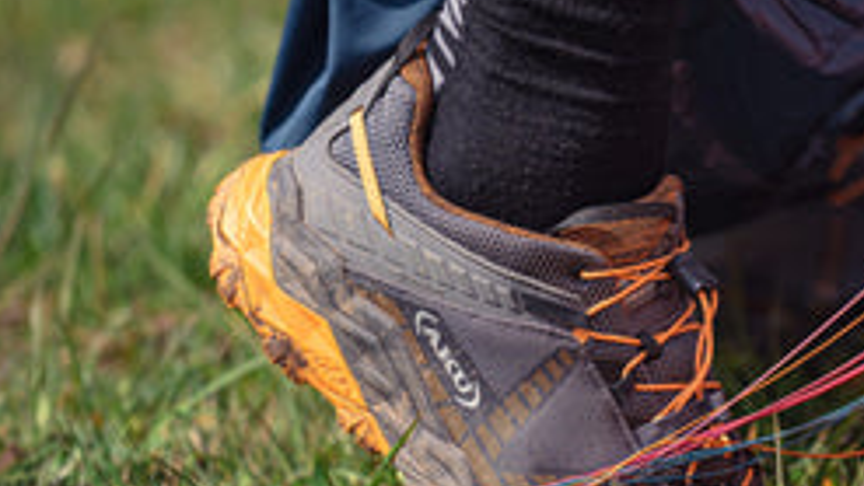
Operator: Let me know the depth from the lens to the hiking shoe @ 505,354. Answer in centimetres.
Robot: 82.6 centimetres
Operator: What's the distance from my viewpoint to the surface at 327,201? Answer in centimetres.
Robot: 84.4 centimetres
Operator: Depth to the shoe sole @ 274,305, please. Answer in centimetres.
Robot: 87.0 centimetres
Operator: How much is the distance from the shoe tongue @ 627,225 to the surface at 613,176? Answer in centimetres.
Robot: 2.0 centimetres
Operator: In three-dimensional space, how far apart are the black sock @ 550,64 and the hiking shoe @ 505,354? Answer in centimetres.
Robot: 11.1 centimetres
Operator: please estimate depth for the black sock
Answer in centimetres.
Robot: 81.2 centimetres
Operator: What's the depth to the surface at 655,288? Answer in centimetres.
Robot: 84.0 centimetres
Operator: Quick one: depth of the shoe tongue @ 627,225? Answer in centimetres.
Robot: 82.6 centimetres
